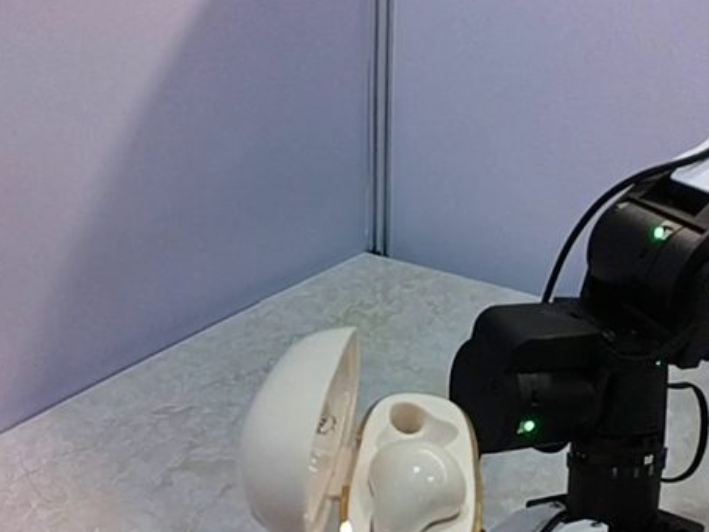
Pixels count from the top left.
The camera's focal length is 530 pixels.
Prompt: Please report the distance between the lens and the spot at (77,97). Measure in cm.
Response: 51.3 centimeters

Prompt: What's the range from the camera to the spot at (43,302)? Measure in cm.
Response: 52.9 centimeters

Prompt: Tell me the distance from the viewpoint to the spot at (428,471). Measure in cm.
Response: 7.6 centimeters

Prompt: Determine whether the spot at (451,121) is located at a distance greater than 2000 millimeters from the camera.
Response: Nope

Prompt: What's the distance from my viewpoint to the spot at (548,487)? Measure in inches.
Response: 16.4 inches

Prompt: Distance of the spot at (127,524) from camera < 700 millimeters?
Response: Yep

